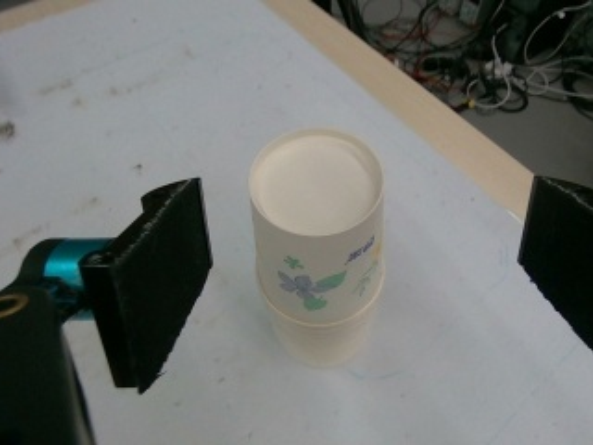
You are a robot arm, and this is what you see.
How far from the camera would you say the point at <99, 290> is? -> 7.2 centimeters
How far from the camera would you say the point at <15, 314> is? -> 6.6 centimeters
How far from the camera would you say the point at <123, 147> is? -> 42.2 centimeters
